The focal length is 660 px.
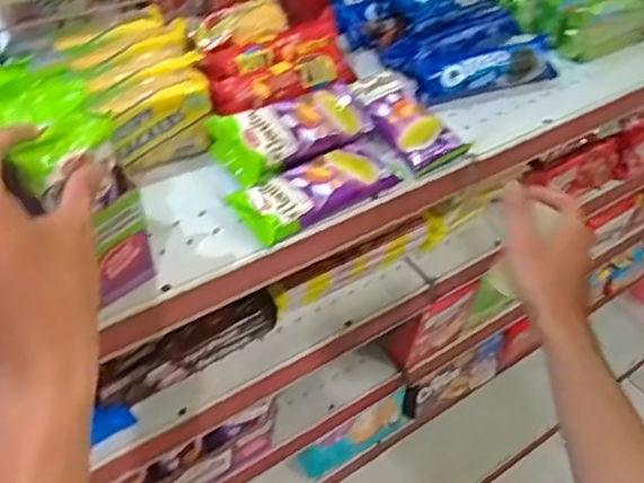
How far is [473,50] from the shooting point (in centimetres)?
70.5

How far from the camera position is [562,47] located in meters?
0.78

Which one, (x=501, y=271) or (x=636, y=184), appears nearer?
(x=501, y=271)

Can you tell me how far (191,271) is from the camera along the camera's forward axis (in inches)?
20.98

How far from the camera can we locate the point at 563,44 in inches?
30.61

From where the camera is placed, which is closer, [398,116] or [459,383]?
[398,116]

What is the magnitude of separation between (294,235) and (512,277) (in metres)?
0.19

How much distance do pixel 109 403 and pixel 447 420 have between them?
809 millimetres

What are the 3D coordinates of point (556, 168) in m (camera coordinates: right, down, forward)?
(0.313, -0.097, 0.882)

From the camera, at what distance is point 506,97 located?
717 mm

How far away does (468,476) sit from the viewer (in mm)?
1264

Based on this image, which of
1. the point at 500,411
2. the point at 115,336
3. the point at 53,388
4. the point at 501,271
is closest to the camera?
the point at 53,388

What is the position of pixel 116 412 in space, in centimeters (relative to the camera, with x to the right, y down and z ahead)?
(-19.7, 16.4, 63.4)

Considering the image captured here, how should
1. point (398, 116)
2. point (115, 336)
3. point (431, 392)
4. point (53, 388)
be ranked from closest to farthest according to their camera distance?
point (53, 388) < point (115, 336) < point (398, 116) < point (431, 392)

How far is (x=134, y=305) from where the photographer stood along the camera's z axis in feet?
1.66

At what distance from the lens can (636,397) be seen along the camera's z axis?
1.67 meters

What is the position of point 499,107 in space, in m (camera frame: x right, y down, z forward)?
(0.192, -0.145, 0.717)

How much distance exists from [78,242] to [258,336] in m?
0.38

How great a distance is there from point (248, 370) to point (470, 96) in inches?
14.97

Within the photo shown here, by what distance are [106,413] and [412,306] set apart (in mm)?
361

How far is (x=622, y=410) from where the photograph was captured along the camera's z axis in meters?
0.49

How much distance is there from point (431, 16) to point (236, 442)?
526 mm

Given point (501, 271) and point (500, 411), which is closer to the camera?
point (501, 271)
